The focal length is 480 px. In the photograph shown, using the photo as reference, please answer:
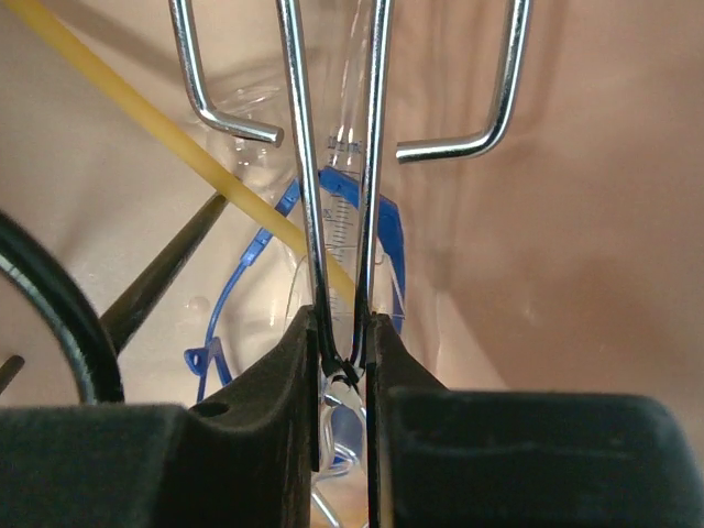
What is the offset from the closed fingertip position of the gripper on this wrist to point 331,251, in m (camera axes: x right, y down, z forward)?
(-0.007, -0.022, 0.009)

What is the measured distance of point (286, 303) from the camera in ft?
0.68

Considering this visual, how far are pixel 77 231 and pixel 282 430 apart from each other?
0.470 ft

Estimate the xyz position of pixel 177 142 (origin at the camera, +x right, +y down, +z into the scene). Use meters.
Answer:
(-0.053, -0.037, 0.148)

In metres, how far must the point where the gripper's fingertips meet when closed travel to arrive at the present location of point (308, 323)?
0.02

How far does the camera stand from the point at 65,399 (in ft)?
0.64

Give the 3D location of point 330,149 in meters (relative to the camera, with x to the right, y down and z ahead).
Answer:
(-0.007, -0.039, 0.162)

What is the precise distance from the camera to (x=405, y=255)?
0.596 ft

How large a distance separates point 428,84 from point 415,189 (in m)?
0.04

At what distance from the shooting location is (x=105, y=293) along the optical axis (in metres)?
0.18

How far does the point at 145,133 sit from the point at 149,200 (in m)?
0.02

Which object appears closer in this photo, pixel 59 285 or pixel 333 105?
pixel 59 285

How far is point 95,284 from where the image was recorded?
0.18 metres

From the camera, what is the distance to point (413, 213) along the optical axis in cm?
17.8

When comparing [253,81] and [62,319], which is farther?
[253,81]

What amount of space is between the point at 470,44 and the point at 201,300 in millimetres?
138

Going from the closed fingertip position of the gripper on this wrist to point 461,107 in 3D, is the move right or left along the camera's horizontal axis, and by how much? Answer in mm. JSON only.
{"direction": "right", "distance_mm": 36}

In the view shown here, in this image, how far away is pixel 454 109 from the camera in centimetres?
15.5

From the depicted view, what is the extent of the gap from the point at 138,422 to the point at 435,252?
0.502 feet

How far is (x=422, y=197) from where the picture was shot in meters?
0.17

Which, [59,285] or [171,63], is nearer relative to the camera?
[59,285]

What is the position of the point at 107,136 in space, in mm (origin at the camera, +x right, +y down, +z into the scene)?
(-84, -44, 166)

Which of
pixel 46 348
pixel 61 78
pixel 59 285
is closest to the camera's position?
pixel 59 285

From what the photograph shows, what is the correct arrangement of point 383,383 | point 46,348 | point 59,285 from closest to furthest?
point 59,285
point 383,383
point 46,348

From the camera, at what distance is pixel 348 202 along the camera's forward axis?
0.519 ft

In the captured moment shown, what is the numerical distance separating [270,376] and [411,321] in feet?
0.34

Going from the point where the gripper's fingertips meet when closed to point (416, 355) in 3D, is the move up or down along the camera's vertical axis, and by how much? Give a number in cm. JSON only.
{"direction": "down", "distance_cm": 2.1}
